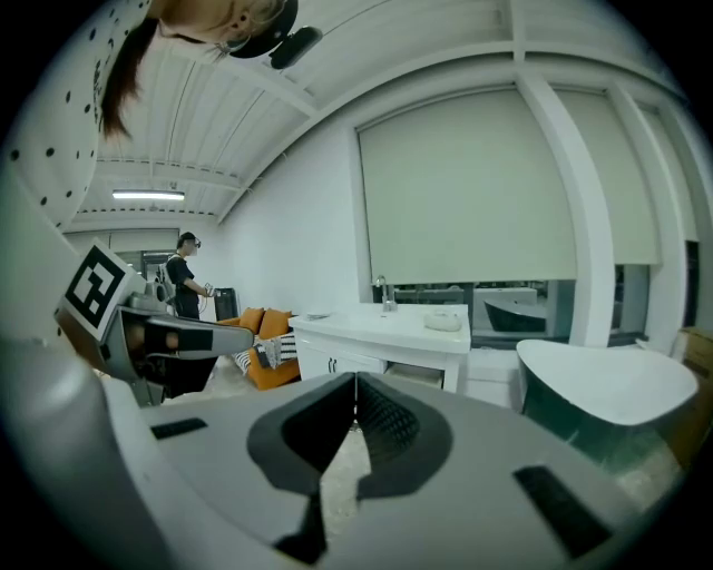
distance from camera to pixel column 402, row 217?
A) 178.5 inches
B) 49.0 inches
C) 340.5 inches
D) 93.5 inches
B
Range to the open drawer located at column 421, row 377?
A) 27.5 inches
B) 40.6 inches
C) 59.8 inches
A
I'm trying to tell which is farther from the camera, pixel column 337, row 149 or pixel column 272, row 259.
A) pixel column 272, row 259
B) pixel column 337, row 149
A
